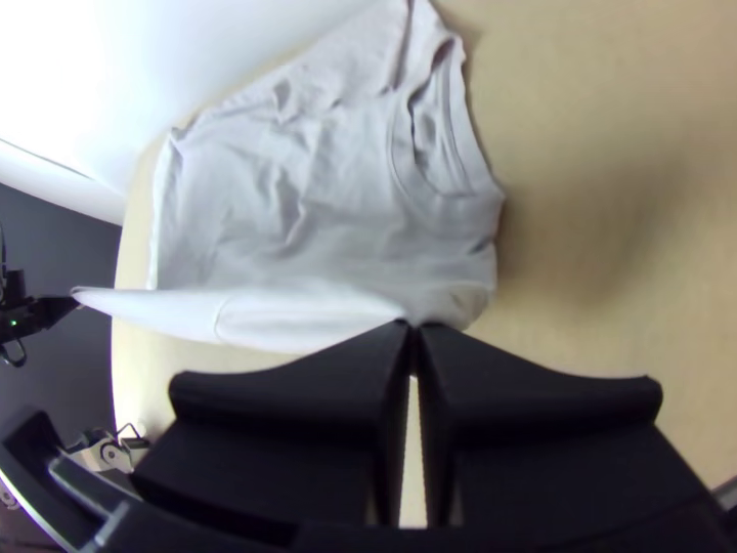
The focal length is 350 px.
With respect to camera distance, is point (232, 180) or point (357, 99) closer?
point (357, 99)

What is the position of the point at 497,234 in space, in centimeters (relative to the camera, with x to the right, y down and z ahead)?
(9.3, -3.0, 24.1)

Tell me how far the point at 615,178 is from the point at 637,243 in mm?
50

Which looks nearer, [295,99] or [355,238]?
[355,238]

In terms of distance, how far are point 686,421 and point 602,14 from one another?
1.150ft

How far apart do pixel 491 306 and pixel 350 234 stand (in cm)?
13.2

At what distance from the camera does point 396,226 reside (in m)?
0.274

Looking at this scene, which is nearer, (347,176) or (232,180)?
(347,176)

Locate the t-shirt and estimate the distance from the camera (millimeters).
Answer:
(284, 205), 358 millimeters

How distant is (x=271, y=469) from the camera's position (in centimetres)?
3.7

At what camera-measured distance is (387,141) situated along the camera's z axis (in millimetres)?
290

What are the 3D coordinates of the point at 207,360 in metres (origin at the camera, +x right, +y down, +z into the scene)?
(-0.213, 0.114, 0.420)

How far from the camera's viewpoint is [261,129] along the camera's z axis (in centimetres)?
41.6

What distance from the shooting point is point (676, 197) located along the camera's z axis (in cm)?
16.9

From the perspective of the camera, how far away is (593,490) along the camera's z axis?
0.029m

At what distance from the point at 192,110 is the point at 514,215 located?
2.163 ft

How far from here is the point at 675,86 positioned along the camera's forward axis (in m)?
0.166

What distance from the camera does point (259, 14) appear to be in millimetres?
382
